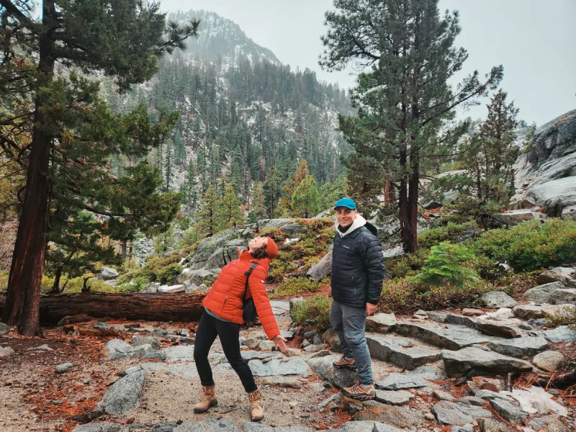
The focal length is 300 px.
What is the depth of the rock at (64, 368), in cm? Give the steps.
Edge pixels: (54, 370), (73, 365)
Real size ≈ 29.7 cm
Apparent size = √((73 - 54)² + (370 - 365)²) = 20 px
Distance from the camera = focal length × real size / apparent size = 300 × 29.7 / 20 = 445.5 cm
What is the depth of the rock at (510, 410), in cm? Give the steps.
Edge pixels: (489, 399), (524, 422)
Real size ≈ 41.5 cm
Apparent size = √((524 - 489)² + (422 - 399)²) = 42 px
Distance from the camera = focal length × real size / apparent size = 300 × 41.5 / 42 = 296.4 cm
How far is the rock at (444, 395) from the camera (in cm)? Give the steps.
Edge pixels: (432, 394), (454, 397)
Real size ≈ 25.8 cm
Apparent size = √((454 - 432)² + (397 - 394)²) = 22 px
Distance from the camera = focal length × real size / apparent size = 300 × 25.8 / 22 = 351.8 cm
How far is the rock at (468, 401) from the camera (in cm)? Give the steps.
Edge pixels: (455, 399), (485, 403)
Real size ≈ 33.0 cm
Apparent size = √((485 - 455)² + (403 - 399)²) = 30 px
Distance from the camera = focal length × real size / apparent size = 300 × 33.0 / 30 = 330.0 cm
